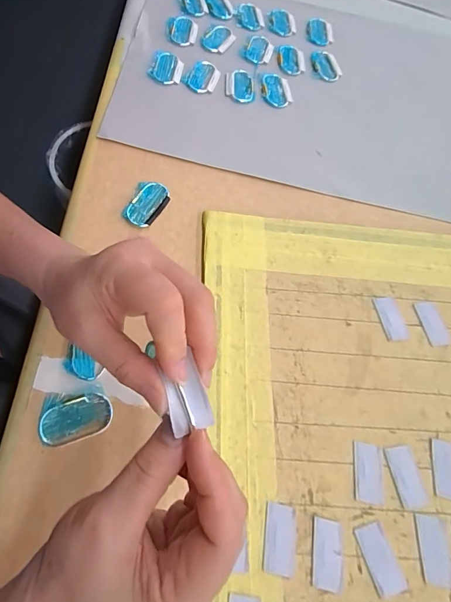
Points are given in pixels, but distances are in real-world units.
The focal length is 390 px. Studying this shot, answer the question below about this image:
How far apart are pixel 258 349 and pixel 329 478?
0.112m

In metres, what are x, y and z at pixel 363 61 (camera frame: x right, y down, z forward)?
(0.198, -0.365, 0.556)

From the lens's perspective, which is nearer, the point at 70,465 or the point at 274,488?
the point at 70,465

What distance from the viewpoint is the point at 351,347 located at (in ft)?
1.348

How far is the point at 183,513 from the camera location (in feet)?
0.843

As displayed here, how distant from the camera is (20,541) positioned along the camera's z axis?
0.978 ft

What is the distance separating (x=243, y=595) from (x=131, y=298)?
0.805 ft

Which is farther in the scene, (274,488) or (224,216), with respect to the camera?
(224,216)

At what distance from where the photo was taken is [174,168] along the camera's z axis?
16.59 inches

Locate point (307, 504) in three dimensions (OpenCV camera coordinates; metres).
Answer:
(0.055, 0.149, 0.360)

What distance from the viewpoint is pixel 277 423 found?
37.2 cm

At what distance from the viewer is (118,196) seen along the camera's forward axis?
389 mm

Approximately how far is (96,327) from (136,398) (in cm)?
14.1

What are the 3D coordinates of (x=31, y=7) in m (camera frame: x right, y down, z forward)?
(-0.973, -1.476, 1.541)

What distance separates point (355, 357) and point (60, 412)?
0.890 feet

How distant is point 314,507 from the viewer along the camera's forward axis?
0.362 meters

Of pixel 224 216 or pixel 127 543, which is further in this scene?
pixel 224 216

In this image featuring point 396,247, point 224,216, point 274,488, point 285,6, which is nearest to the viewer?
point 274,488

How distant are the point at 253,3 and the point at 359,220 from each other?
389 mm

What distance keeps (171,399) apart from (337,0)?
0.703 meters

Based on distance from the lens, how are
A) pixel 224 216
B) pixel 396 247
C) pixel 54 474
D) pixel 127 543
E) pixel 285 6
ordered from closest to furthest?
pixel 127 543
pixel 54 474
pixel 224 216
pixel 396 247
pixel 285 6

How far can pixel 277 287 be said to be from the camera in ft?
1.335

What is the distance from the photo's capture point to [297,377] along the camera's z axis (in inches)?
15.28
